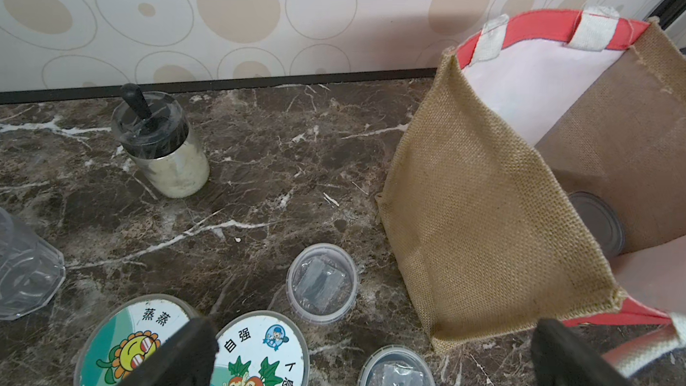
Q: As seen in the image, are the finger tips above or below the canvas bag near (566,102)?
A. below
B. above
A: A. below
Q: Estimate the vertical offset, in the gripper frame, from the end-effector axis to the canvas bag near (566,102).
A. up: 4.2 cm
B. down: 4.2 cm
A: B. down: 4.2 cm
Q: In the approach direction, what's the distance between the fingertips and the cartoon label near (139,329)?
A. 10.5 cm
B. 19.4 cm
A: A. 10.5 cm
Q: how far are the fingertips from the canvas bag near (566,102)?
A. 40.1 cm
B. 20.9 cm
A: A. 40.1 cm
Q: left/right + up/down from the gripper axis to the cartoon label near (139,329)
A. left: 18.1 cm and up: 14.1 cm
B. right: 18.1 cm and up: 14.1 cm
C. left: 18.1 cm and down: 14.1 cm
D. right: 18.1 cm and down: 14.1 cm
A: C. left: 18.1 cm and down: 14.1 cm
